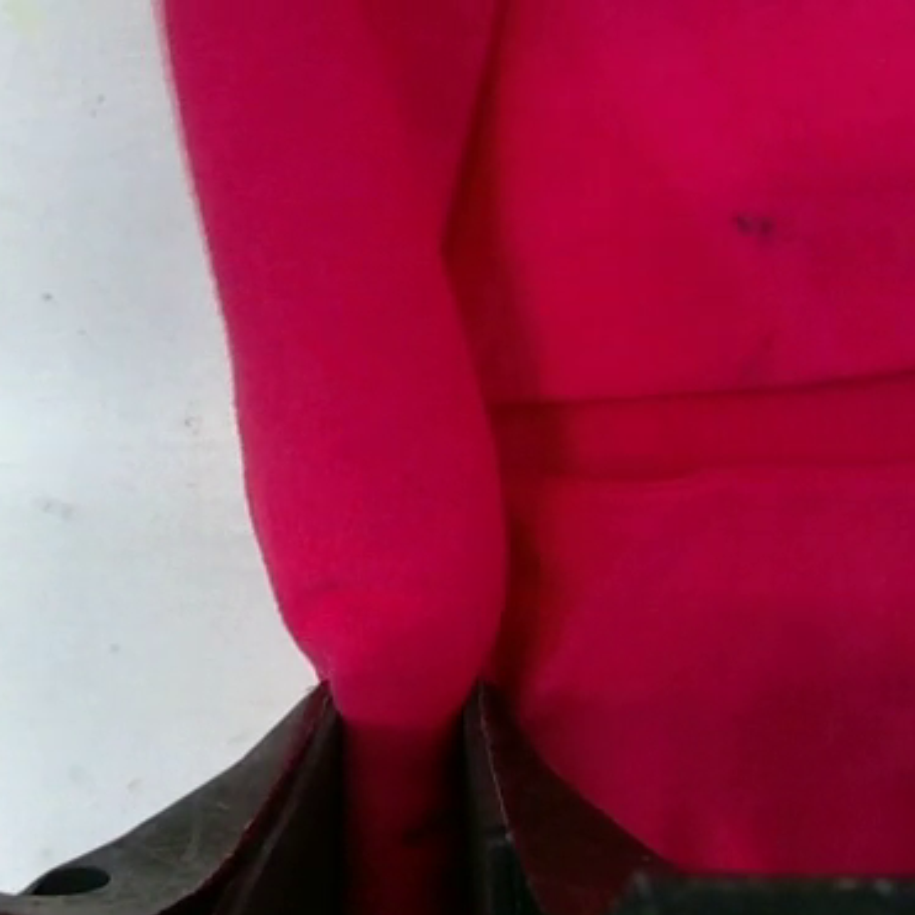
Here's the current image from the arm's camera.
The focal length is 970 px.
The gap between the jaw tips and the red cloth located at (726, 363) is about 6.8 cm.
